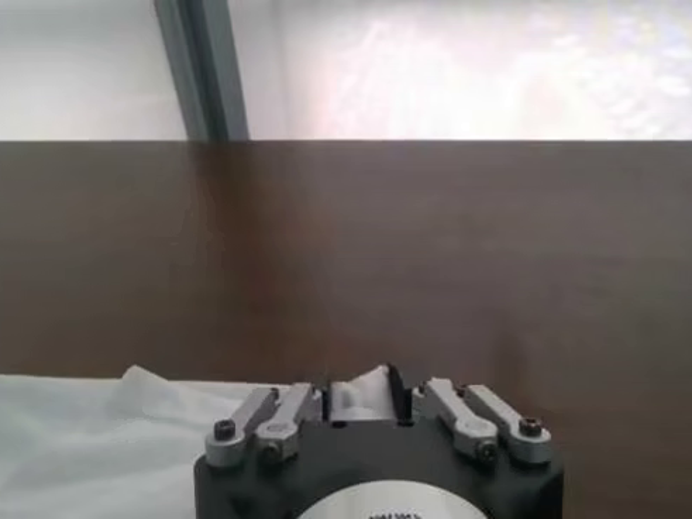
Question: Not the pixel distance, the real one: how far is the spot at <470, 124> from the table at <450, 240> (inches)? Just the number.
Answer: 13.9

Question: Find the distance between the table at <450, 240> and the camera. I need it in inches. Just the number.
Answer: 14.9

Question: Let me check the distance from the spot at <199, 20> to the spot at <543, 219>. I need it in inches. Just the number.
Answer: 21.5

Question: The spot at <658, 171> is how far from the spot at <529, 55> (inches)? Just the number.
Answer: 10.1

